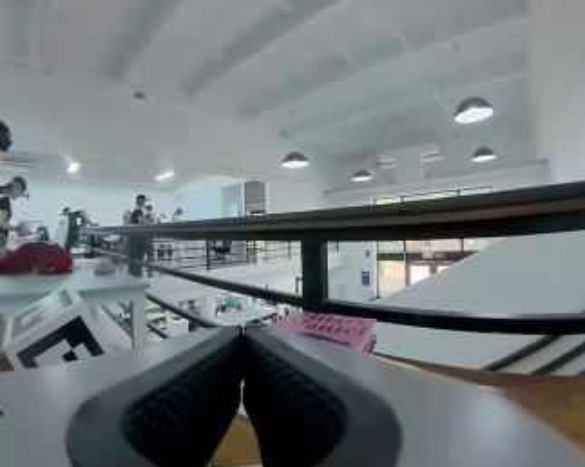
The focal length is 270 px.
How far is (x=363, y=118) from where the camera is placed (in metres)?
5.32

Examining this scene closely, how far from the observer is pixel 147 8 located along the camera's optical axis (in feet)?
7.09

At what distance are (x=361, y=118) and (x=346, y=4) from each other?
8.386 ft

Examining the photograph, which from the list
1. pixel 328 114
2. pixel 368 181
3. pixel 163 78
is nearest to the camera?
pixel 163 78

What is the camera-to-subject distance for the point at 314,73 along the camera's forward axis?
412.8 centimetres

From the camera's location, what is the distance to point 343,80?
13.280ft

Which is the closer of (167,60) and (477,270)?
(477,270)

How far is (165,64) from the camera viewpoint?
3.36 m

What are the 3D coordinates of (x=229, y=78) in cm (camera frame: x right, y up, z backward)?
(-101.3, 257.1, -399.3)

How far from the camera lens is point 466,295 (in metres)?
1.45

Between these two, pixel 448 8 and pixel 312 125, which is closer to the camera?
pixel 448 8

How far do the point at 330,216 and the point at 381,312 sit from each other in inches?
9.24

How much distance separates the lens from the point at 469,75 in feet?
12.96

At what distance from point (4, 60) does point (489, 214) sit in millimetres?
5046

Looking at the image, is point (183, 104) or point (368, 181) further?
point (368, 181)

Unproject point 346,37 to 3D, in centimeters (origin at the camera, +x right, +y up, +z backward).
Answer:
(86.1, 271.7, -326.3)

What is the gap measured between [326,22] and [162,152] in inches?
128.04

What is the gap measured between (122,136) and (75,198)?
5.833 feet

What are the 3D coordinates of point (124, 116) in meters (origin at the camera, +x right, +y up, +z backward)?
(-2.648, 1.795, -3.536)

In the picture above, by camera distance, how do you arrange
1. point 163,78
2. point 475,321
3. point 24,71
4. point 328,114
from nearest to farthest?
point 475,321 → point 24,71 → point 163,78 → point 328,114

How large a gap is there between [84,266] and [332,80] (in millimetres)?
4283

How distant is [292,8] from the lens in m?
2.68

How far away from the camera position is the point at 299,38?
3.23 m
